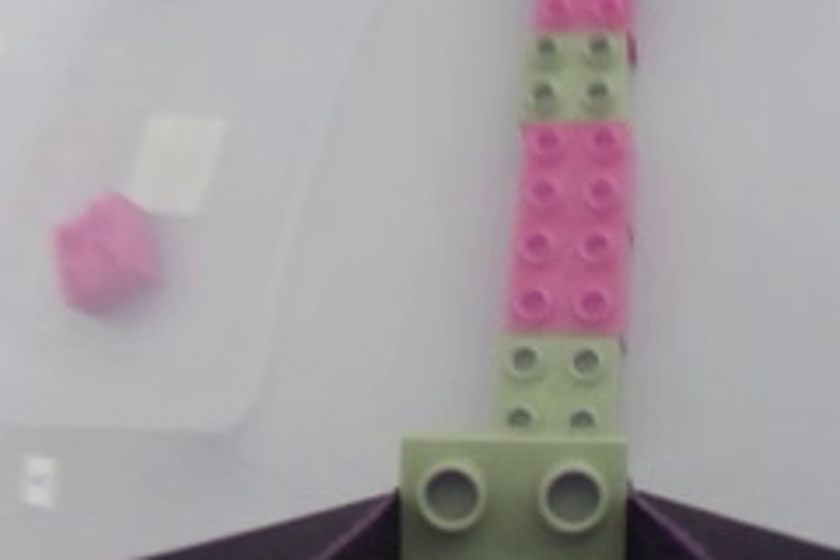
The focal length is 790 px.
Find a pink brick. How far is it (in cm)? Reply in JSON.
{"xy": [579, 162], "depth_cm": 22.1}
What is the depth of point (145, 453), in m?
0.247
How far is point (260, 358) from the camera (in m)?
0.247
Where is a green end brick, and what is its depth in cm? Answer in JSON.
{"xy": [516, 502], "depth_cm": 9.5}
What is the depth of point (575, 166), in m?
0.221
